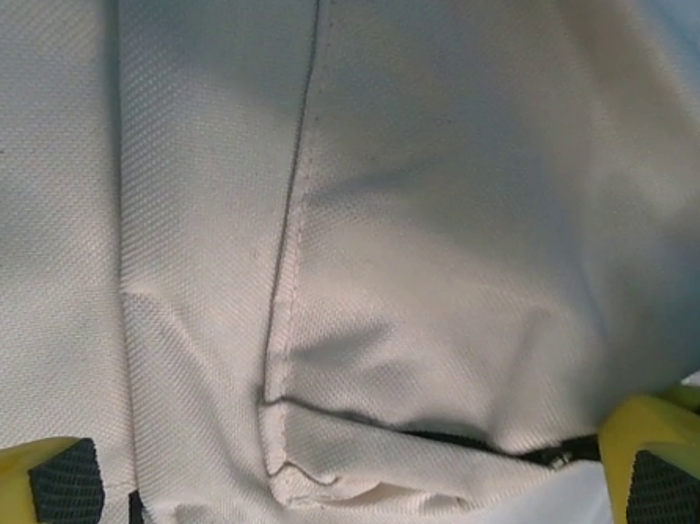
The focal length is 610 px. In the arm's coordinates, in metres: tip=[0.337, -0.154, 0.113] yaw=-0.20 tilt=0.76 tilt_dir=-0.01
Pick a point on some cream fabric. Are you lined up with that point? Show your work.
Cream fabric: pixel (366, 184)
Where the gripper would land, going straight down: (197, 352)
Offset right in the image ≈ 0.034 m
Offset up in the image ≈ 0.033 m
Image right, in the arm's axes = (cos(yaw), sin(yaw)) = (cos(-0.20), sin(-0.20)) = (0.980, -0.199)
Image up, in the arm's axes = (-sin(yaw), cos(yaw)) = (0.199, 0.980)
Move = offset right × image right + offset up × image up = 0.034 × (0.980, -0.199) + 0.033 × (0.199, 0.980) = (0.040, 0.026) m
Goal = tip + move = (0.337, -0.154) + (0.040, 0.026) = (0.377, -0.128) m
Length of the move = √(0.040² + 0.026²) = 0.048 m
Lined up (within 0.02 m)? 0.048 ≥ 0.02, so no
